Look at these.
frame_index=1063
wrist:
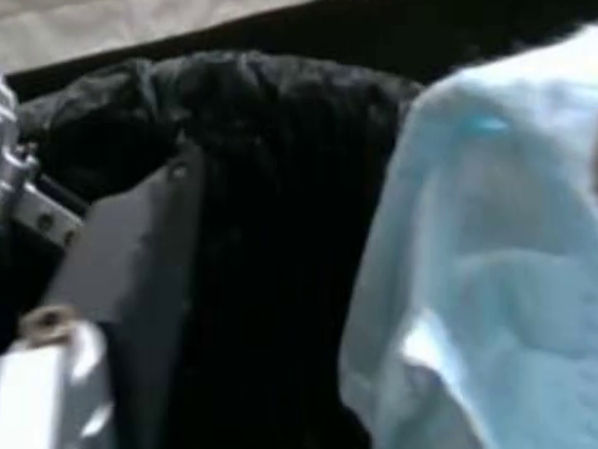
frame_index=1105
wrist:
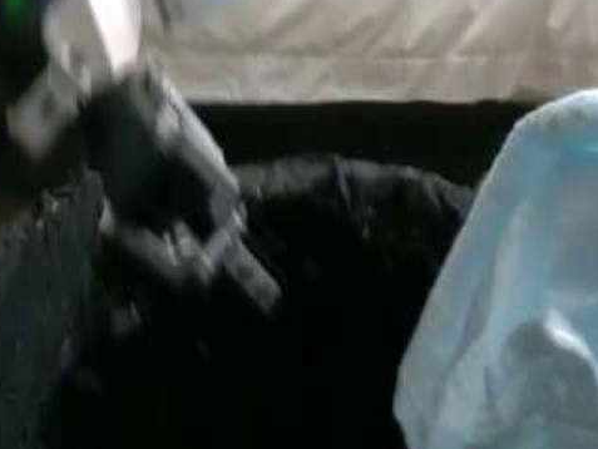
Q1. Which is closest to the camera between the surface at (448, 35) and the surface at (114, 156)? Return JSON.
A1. {"result": "surface at (114, 156)"}

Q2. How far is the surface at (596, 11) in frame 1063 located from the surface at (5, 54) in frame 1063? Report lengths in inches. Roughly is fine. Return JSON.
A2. {"result_in": 31}

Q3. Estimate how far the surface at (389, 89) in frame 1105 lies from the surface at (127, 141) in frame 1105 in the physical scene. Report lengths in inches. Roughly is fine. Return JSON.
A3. {"result_in": 18}

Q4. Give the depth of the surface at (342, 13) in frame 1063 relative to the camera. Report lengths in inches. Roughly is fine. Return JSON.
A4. {"result_in": 27}

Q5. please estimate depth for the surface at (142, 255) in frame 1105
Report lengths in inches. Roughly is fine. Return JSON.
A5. {"result_in": 9}

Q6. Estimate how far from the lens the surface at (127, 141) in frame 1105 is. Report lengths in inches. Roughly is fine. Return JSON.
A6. {"result_in": 9}

